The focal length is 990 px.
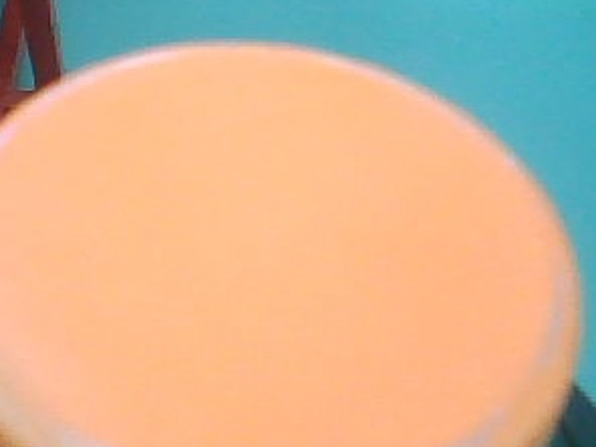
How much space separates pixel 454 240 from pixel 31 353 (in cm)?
3.5

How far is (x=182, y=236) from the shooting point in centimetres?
8.3

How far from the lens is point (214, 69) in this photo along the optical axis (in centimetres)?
9.4

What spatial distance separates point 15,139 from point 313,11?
69.71 inches

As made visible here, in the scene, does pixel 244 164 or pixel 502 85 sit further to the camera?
pixel 502 85

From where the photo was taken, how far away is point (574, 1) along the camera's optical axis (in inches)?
72.65

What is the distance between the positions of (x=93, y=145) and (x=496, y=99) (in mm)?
1648

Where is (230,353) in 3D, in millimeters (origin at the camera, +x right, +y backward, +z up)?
(-5, -76, -10)

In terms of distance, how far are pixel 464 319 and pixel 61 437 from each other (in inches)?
1.25

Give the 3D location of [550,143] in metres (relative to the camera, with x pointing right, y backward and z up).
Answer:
(0.399, -1.625, 0.129)

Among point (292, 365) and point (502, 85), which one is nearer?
point (292, 365)

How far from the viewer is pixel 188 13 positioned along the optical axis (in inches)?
70.88

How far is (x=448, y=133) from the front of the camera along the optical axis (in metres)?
0.092

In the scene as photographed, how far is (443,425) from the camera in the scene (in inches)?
2.86

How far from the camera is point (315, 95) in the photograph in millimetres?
94

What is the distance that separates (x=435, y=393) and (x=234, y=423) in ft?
0.048

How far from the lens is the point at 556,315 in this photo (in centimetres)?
8.1

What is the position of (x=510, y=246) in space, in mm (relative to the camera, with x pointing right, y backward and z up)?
(17, -85, -2)

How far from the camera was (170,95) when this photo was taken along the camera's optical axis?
92 millimetres

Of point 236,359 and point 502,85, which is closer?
point 236,359
